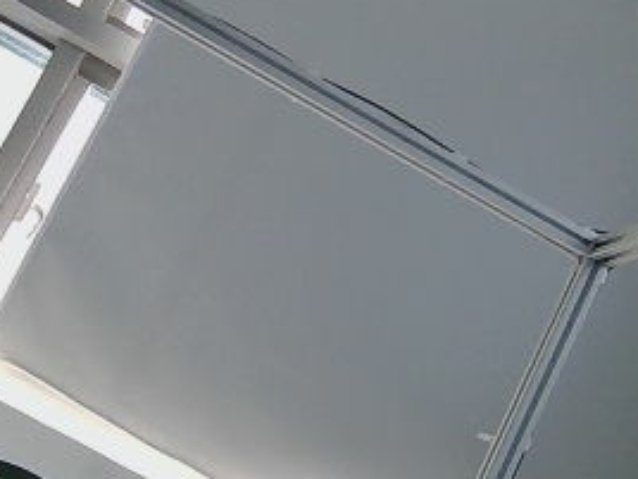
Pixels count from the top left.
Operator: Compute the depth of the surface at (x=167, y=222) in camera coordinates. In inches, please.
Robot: About 102.1 inches.
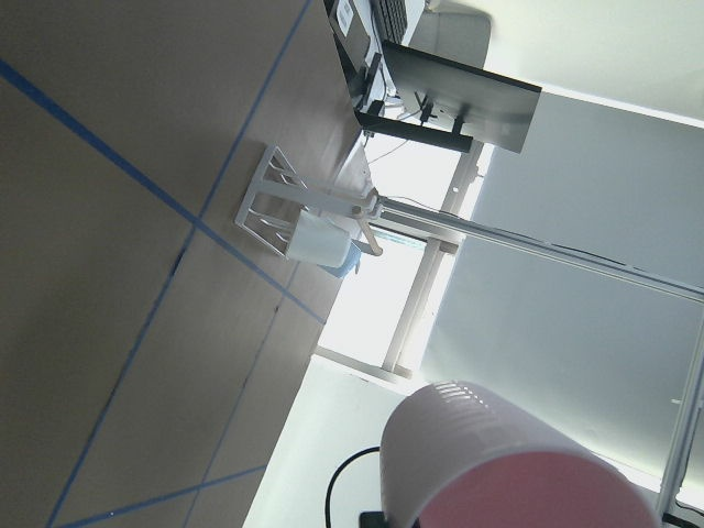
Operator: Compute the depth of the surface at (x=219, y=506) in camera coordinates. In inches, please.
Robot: About 42.3 inches.
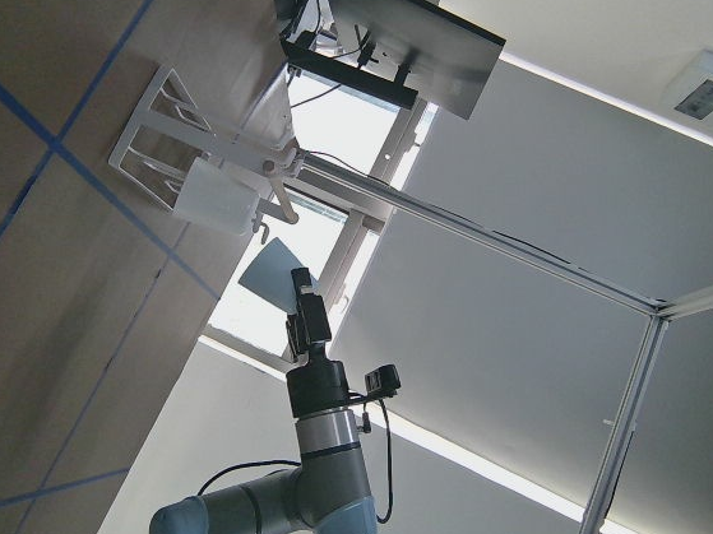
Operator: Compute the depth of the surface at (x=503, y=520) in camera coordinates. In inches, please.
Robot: About 92.8 inches.
